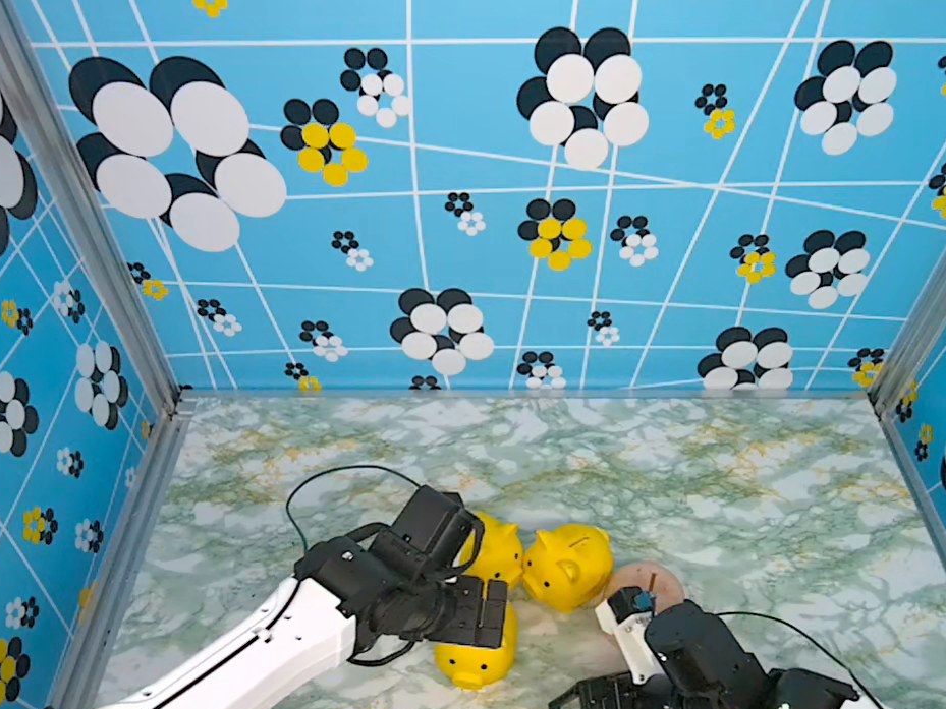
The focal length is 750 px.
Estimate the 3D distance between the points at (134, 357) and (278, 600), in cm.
79.9
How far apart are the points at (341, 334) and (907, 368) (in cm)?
90.3
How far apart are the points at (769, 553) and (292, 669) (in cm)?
74.7
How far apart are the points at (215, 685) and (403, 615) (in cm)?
16.1
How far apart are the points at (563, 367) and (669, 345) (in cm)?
17.3
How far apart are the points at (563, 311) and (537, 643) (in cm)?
50.7
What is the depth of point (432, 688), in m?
0.917
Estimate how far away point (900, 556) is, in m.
1.027
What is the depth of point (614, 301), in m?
1.131
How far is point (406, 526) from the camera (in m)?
0.630
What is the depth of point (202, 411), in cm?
121.4
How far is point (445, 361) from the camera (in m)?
1.220
